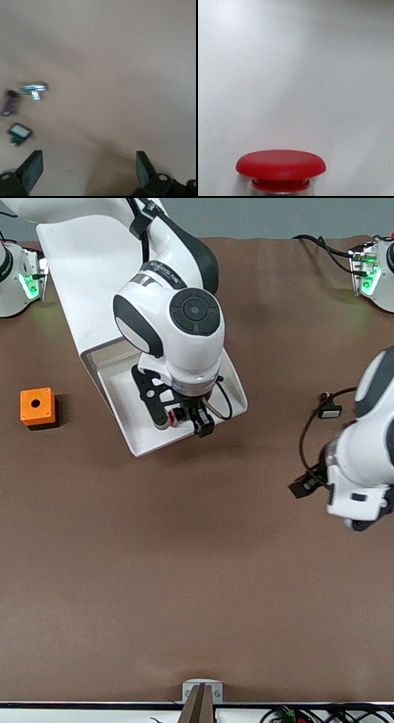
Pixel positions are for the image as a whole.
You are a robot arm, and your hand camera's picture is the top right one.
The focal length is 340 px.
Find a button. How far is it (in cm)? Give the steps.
Position in the image: (281, 166)
Opposite edges: (237, 170), (325, 170)
Apparent span = 325 - 237 = 88 px
Actual span: about 3.8 cm
Distance = focal length * actual span / apparent span = 340 * 3.8 / 88 = 14.7 cm
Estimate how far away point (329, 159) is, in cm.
17.2
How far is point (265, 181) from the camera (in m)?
0.146
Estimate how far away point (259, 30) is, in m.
0.164
